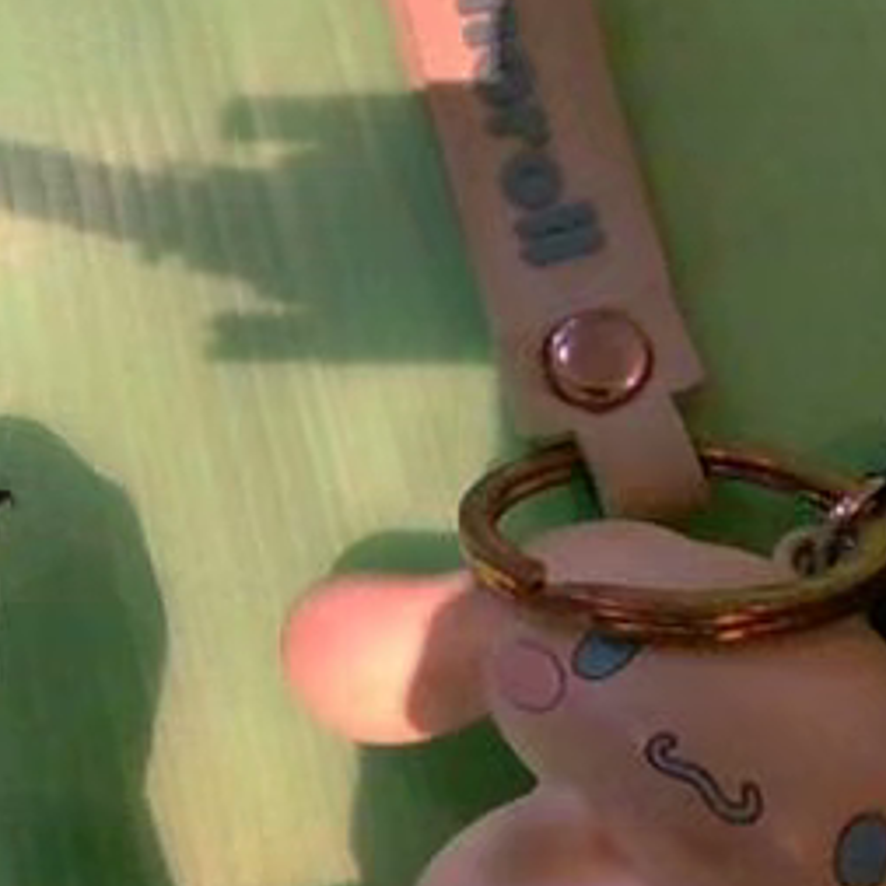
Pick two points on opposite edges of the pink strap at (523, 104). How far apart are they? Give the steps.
True size: about 1.3 cm
Edges: (441, 127), (606, 82)
Apparent size = sqrt((606 - 441)^2 + (127 - 82)^2) = 171 px
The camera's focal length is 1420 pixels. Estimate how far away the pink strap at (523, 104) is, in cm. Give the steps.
Depth = focal length * true size / apparent size = 1420 * 1.3 / 171 = 10.8 cm
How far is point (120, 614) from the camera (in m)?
0.12
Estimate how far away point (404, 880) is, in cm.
10.5
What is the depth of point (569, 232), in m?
0.11
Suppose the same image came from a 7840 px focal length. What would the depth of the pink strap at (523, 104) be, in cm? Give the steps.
Depth = focal length * true size / apparent size = 7840 * 1.3 / 171 = 59.6 cm
